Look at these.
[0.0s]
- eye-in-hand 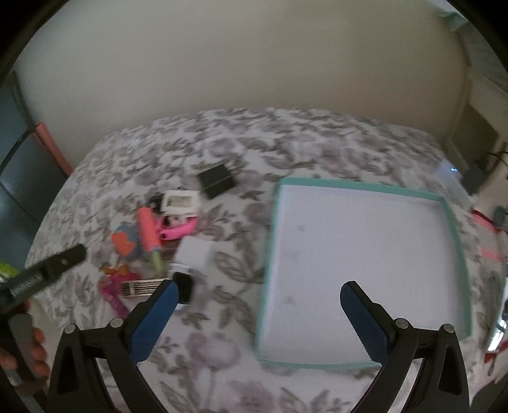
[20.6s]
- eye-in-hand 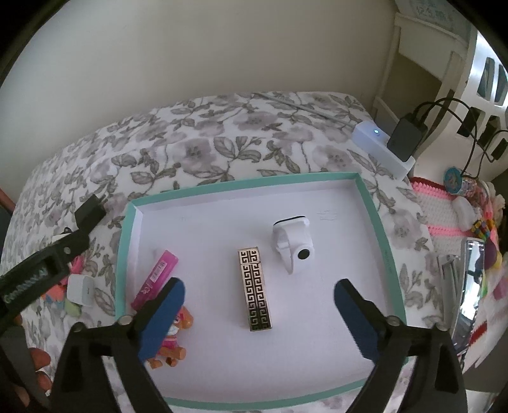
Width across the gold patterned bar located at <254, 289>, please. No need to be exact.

Roughly 0.02 m

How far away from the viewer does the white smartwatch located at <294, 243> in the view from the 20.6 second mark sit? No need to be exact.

Roughly 0.15 m

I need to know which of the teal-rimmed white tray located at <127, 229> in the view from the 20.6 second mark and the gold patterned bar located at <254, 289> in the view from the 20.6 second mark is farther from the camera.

The teal-rimmed white tray

